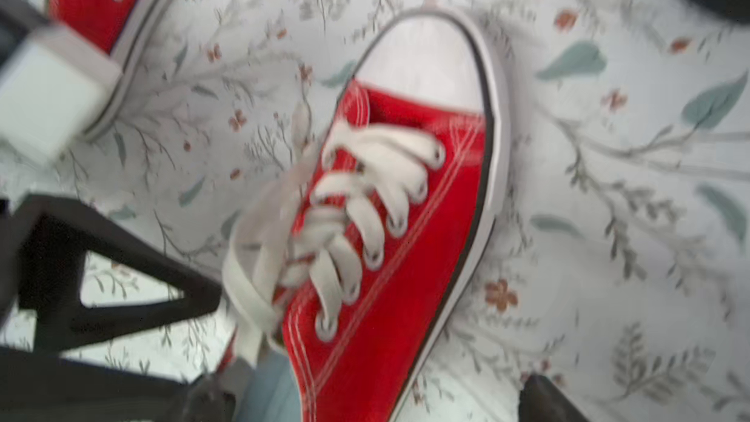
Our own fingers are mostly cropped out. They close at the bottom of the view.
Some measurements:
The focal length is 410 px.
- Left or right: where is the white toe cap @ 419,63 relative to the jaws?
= right
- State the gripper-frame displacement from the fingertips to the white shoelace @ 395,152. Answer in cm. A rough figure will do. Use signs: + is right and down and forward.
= (1, -2, 9)
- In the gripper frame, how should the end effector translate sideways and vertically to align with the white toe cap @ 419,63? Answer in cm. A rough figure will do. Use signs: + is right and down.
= (2, -4)
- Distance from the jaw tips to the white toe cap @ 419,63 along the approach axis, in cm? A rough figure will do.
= 12
